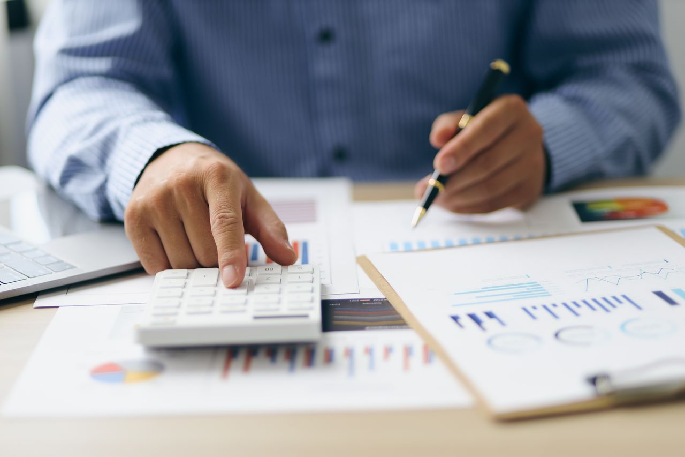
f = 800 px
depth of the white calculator About 499 millimeters
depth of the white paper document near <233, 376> About 472 millimeters
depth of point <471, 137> About 662 millimeters
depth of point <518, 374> About 458 millimeters
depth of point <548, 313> About 511 millimeters
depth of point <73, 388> About 469 millimeters
